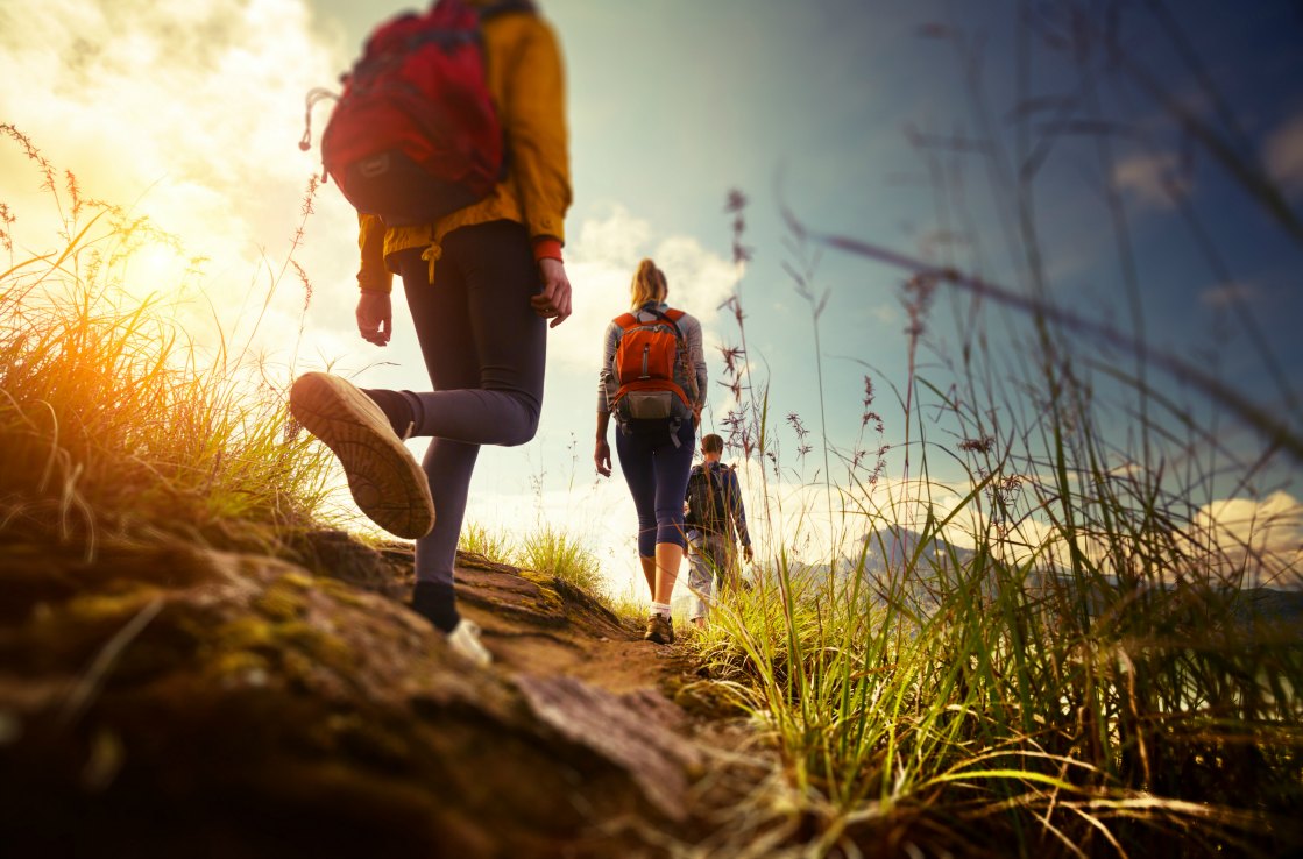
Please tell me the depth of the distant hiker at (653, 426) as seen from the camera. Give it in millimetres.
2805

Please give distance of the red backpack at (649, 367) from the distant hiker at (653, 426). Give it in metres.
0.254

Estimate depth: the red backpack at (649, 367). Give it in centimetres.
283.9

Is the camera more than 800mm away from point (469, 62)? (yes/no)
yes

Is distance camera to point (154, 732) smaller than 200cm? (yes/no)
yes

